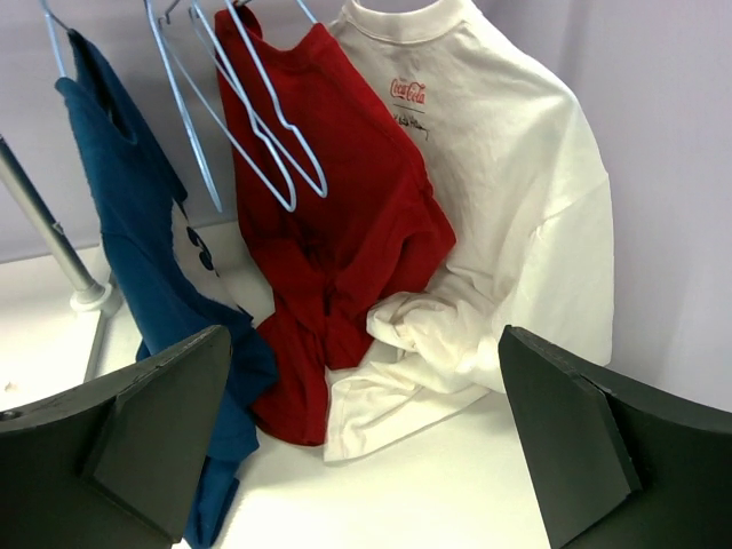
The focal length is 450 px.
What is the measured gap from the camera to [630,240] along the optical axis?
41.4cm

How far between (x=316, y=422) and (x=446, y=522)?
151 mm

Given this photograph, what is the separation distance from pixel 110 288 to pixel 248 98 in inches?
12.90

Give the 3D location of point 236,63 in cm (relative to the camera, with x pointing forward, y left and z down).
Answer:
(50.6, 14.2, -23.7)

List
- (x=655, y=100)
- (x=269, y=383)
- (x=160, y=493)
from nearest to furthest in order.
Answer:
1. (x=160, y=493)
2. (x=655, y=100)
3. (x=269, y=383)

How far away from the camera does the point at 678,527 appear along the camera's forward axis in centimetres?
6.5

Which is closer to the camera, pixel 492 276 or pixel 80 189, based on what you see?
pixel 492 276

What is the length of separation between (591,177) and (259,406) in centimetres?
38.3

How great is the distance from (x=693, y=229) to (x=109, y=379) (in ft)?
1.321

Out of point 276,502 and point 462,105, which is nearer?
point 462,105

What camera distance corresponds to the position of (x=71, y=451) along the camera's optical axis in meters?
0.071

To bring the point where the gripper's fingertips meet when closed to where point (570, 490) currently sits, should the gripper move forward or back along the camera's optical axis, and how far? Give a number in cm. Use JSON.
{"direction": "back", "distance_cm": 5.3}

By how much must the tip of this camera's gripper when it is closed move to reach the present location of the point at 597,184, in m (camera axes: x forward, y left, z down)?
(0.155, -0.160, -0.081)

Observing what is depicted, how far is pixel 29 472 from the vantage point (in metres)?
0.062

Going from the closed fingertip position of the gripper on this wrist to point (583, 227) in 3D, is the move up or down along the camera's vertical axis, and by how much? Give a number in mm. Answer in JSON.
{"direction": "up", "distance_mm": 53}

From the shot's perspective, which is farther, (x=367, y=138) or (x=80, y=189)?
(x=80, y=189)

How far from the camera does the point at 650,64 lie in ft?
1.157

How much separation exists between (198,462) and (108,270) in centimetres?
62.8

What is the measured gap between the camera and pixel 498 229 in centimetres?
39.1

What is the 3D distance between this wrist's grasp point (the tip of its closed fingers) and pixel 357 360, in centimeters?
38.5

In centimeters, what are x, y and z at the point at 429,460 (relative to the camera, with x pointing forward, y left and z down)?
(44.2, -6.6, 18.5)

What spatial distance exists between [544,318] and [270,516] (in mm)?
303

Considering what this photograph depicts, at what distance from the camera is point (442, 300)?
473 mm

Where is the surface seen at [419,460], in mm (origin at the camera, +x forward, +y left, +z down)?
(443, -56, 185)

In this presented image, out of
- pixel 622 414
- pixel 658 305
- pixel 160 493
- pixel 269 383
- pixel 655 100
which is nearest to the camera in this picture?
pixel 622 414

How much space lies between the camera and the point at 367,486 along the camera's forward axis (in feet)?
1.403

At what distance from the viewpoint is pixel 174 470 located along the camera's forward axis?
0.353 ft
